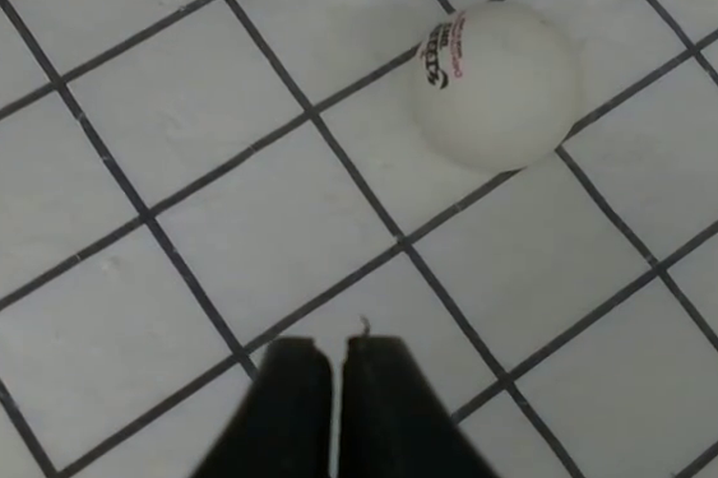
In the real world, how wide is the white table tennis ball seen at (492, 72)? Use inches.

Roughly 1.5 in.

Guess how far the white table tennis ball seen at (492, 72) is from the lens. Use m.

Roughly 0.255 m.

